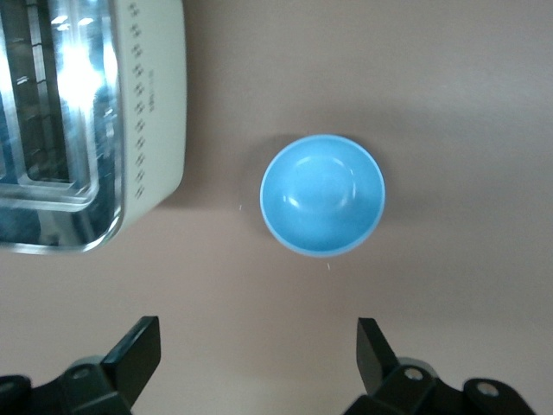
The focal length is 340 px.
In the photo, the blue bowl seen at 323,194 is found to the right of the gripper.
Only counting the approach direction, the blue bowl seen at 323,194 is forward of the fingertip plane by 0.235 m.
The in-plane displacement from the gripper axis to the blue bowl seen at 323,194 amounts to 0.062 m right and 0.062 m up.
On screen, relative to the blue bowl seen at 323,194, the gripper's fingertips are lower.
